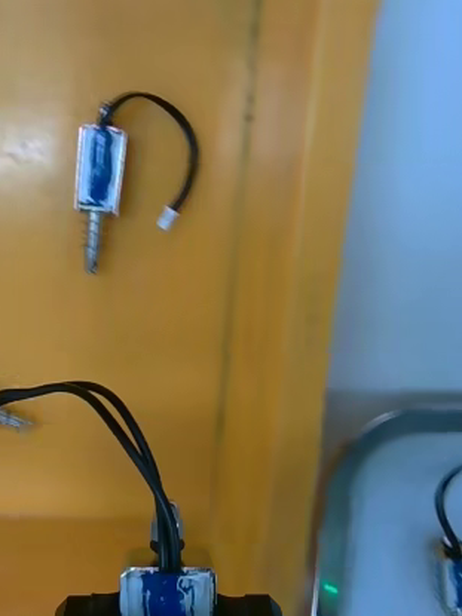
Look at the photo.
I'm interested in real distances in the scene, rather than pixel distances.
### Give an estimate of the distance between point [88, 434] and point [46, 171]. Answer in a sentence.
The distance is about 4.3 inches.

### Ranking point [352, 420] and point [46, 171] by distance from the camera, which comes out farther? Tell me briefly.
Looks like point [352, 420].

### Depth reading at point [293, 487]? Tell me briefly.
Estimated at 7.4 inches.

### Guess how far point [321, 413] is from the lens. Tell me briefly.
Depth: 7.3 inches.

